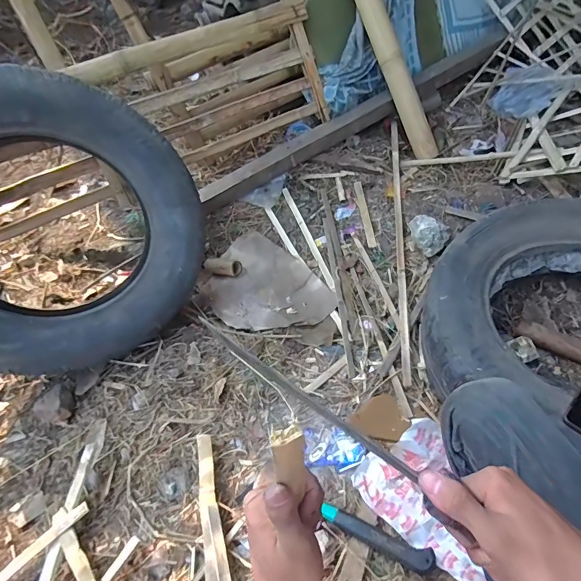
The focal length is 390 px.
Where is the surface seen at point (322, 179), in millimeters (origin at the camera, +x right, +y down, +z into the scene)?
(110, -362, 1274)

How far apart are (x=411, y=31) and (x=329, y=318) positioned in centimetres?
109.1

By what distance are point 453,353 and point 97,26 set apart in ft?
7.356

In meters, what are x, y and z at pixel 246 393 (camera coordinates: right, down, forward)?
(-0.090, 0.224, 0.869)

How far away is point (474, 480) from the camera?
0.307 m

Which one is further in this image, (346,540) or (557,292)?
(557,292)

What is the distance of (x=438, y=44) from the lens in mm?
1425

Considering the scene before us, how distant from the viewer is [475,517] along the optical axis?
27.2 centimetres

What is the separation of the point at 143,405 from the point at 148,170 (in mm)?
511

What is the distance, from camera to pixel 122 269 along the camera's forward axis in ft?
4.022

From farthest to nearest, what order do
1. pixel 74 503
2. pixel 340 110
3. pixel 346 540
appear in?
pixel 340 110
pixel 74 503
pixel 346 540

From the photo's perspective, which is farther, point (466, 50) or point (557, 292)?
point (466, 50)

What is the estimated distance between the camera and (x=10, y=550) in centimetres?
75.1

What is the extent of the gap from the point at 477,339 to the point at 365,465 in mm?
310

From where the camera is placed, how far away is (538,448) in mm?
391

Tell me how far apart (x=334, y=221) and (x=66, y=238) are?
0.827 metres

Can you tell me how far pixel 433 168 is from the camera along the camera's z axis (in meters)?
1.228

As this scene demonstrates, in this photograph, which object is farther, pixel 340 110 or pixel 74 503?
pixel 340 110

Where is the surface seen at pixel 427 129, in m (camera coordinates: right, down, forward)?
(0.458, -0.533, 1.257)

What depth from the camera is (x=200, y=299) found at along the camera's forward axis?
110.2 cm

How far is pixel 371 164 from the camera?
1.273 m

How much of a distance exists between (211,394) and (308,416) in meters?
0.220

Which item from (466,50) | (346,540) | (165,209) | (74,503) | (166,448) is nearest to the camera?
(346,540)
